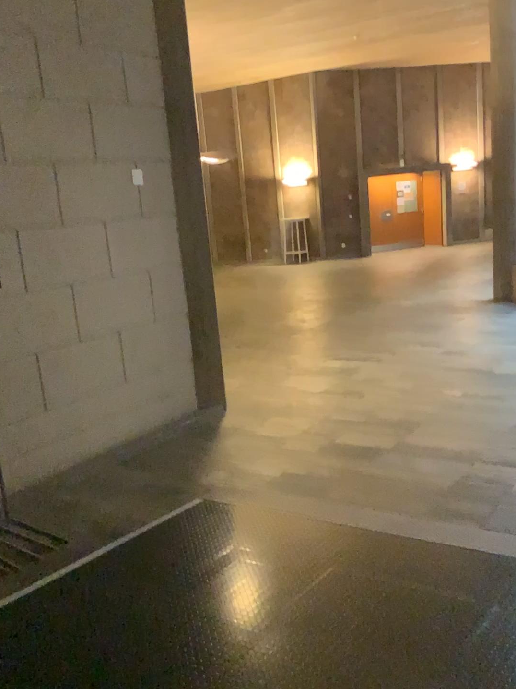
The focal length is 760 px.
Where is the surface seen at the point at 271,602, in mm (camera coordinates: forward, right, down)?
(3159, 57, 1078)

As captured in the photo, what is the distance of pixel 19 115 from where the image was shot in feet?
15.9

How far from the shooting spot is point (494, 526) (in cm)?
383

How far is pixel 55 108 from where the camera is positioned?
5.06m

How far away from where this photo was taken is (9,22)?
4737mm

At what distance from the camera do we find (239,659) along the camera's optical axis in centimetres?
273

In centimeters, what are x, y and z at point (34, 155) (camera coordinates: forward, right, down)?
(495, -143, -121)

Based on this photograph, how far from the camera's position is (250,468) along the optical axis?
16.2ft

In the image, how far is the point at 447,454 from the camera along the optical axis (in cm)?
493

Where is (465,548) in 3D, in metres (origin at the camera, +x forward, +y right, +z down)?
(3.61, 0.99, 0.97)

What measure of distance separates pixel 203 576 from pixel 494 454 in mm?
2289

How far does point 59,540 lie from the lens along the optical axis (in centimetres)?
405

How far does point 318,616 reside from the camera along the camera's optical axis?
3019mm
